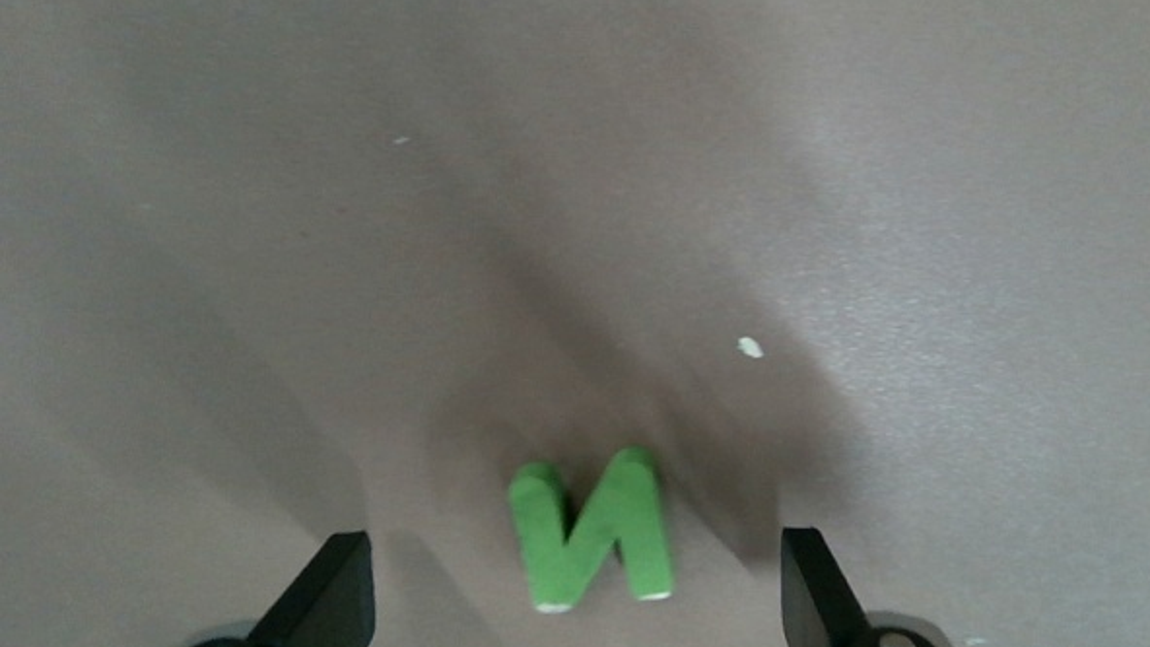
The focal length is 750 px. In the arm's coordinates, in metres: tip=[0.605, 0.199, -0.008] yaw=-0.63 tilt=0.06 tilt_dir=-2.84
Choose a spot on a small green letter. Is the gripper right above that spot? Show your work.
Small green letter: pixel (564, 558)
Where the gripper would land: (576, 548)
Gap right in the picture ~ -0.002 m
Gap up in the picture ~ 0.004 m
Picture right, in the arm's axes = (cos(yaw), sin(yaw)) = (cos(-0.63), sin(-0.63)) = (0.808, -0.589)
Picture up, in the arm's axes = (-sin(yaw), cos(yaw)) = (0.589, 0.808)
Move = gap right * picture right + gap up * picture up = -0.002 * (0.808, -0.589) + 0.004 * (0.589, 0.808) = (0.001, 0.004) m
Target = tip + move = (0.605, 0.199) + (0.001, 0.004) = (0.606, 0.203) m
Length of the move = sqrt(0.001**2 + 0.004**2) = 0.004 m
Lined up (within 0.02 m)? 0.004 < 0.02, so yes
